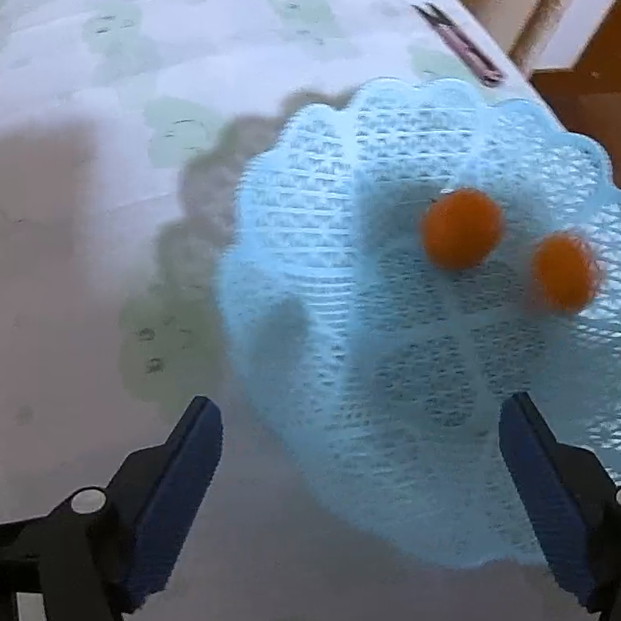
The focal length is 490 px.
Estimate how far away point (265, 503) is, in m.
0.178
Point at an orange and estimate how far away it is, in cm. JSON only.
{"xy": [460, 225], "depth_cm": 21.6}
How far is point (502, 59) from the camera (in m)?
0.341
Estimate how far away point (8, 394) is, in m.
0.171
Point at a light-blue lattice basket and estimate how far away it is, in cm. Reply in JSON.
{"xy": [380, 365], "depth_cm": 21.0}
